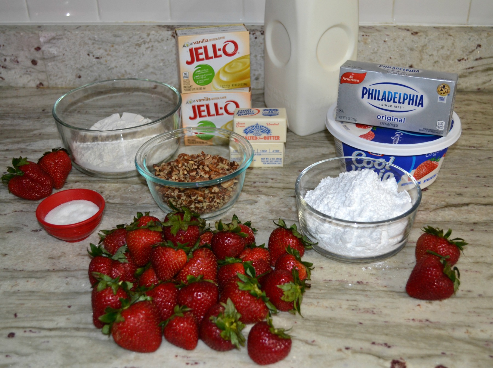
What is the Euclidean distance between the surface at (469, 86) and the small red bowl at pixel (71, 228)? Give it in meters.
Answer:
approx. 0.612 m
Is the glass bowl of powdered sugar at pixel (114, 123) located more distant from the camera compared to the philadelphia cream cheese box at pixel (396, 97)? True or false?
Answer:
true
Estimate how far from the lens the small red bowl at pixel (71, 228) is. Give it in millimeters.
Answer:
approx. 762 mm
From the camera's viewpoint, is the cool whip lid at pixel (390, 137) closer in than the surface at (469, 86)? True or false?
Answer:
true
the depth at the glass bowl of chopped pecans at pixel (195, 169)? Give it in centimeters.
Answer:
approx. 82.3 cm
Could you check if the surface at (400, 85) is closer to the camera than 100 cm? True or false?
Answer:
true
